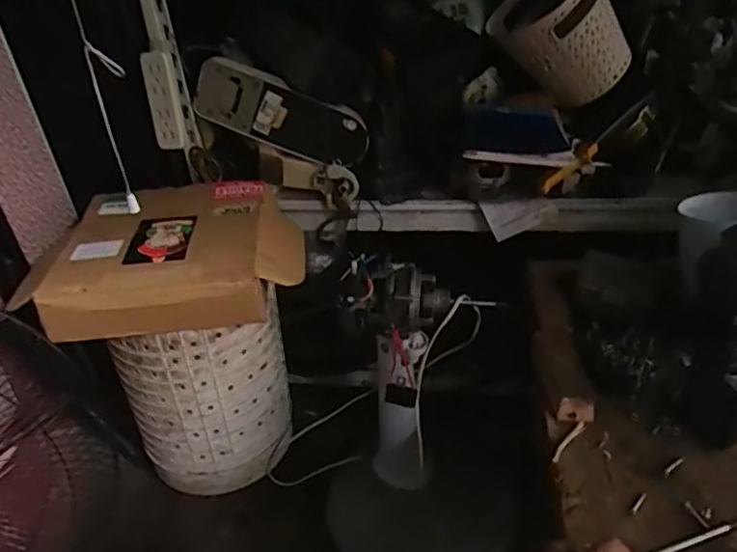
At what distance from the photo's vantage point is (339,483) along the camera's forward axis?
39.09 inches

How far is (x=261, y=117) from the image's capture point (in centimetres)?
91.9

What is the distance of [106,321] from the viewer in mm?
723

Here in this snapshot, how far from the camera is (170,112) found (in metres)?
0.864

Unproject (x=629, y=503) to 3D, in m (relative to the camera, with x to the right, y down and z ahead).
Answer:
(0.245, 0.213, 0.561)

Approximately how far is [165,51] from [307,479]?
0.701m

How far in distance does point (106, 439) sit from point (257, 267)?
0.548m

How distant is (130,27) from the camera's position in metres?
0.891

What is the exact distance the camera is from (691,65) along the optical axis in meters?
0.880

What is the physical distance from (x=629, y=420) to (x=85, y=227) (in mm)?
733

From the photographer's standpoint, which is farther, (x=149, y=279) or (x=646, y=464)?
(x=149, y=279)

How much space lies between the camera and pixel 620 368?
2.192 feet

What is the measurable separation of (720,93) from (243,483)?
0.958 m

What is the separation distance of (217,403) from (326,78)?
50.9 cm

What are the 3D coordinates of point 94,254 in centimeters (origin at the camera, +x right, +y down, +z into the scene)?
(-35.3, -2.8, 76.9)

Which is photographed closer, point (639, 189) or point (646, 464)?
point (646, 464)

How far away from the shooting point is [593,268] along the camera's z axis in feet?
2.559

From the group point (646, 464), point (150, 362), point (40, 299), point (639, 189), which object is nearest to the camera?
point (646, 464)

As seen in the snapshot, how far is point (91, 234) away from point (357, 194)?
1.282 ft

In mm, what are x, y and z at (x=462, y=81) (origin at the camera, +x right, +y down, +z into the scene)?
(155, -320, 984)

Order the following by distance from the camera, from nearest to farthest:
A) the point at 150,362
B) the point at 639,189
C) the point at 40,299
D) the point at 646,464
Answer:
the point at 646,464 < the point at 40,299 < the point at 150,362 < the point at 639,189

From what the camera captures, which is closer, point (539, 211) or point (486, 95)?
point (539, 211)

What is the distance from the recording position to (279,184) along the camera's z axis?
98.0cm
